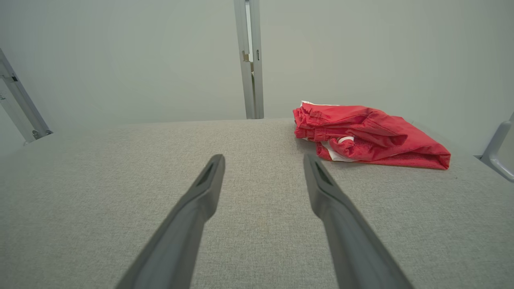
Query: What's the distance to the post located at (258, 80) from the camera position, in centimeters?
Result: 75.9 cm
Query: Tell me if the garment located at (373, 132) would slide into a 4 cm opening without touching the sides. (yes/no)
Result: no
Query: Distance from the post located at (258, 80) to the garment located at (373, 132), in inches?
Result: 21.4 in
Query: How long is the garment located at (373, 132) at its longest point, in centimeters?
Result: 21.8 cm
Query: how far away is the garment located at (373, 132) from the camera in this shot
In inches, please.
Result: 11.6 in
